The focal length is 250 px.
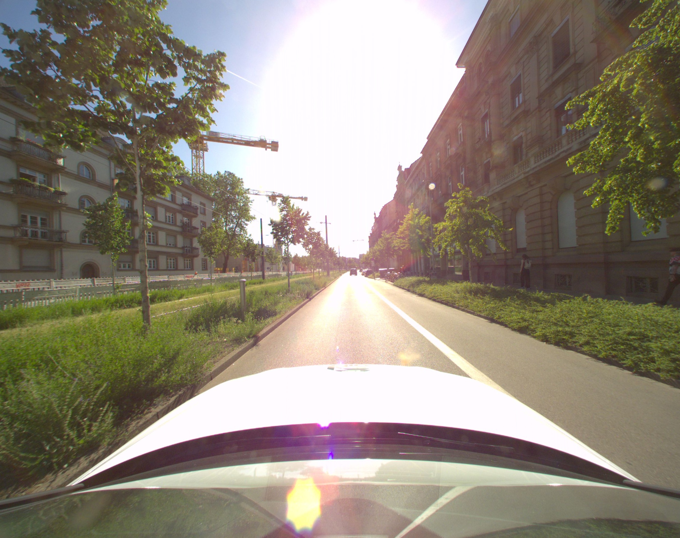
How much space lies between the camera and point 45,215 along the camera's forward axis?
69.4ft

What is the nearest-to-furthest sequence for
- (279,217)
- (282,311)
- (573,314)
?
(573,314), (282,311), (279,217)

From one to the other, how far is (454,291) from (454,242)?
8.79 feet

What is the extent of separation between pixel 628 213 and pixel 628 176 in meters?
7.48

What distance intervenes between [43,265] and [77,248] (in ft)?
9.43

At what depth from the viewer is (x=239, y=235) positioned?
52.0m

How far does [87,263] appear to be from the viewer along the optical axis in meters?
24.2

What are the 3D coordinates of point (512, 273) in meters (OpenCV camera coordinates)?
(10.98, 0.37, 16.68)

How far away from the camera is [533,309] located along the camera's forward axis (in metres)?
6.64

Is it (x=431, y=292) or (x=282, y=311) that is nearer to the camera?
(x=282, y=311)

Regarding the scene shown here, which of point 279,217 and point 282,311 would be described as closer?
point 282,311

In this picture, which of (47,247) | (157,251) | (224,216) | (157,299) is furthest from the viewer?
(224,216)

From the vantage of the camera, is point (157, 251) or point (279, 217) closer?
point (279, 217)

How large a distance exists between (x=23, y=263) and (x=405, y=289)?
29318 millimetres

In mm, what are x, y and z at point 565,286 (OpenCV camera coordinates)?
(10970, 922, 12655)

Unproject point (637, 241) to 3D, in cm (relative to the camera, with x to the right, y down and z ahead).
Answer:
(1108, -98, 964)

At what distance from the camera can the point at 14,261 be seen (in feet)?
62.2

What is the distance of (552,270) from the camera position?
13313 mm

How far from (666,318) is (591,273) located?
8.04 metres

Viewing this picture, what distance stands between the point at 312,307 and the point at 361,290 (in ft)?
30.0

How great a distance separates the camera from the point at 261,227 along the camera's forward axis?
39.3m

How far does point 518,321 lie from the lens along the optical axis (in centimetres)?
653

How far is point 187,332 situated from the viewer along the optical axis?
3419 millimetres
